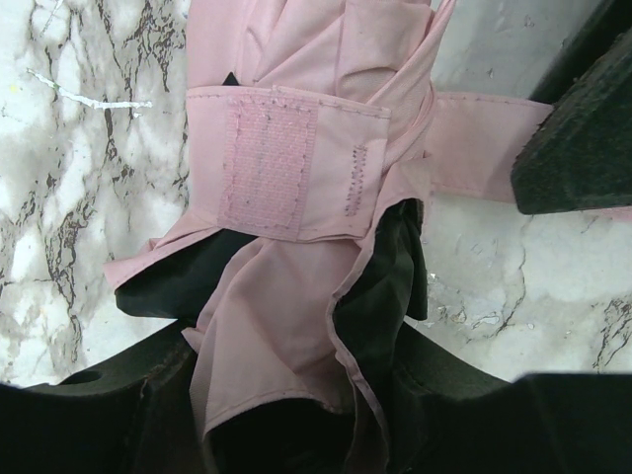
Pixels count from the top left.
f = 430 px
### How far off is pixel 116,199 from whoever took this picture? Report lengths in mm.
151 mm

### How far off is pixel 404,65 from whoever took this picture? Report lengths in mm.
85 mm

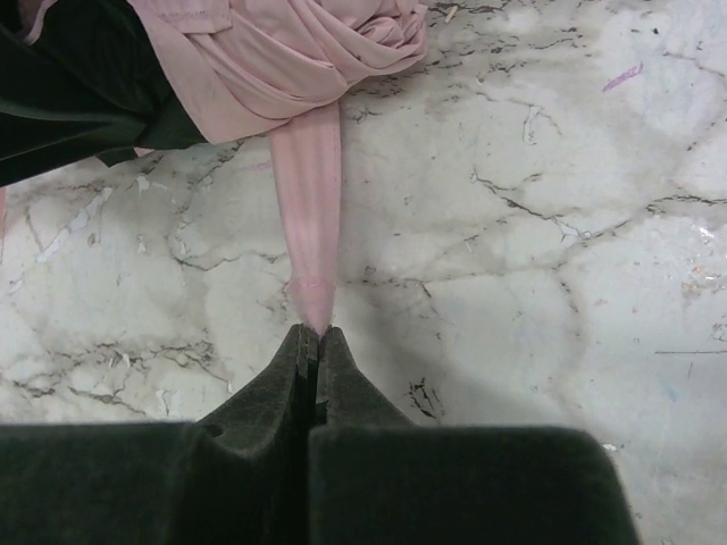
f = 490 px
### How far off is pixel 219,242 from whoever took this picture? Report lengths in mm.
194 mm

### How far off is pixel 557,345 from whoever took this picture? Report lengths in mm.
149 mm

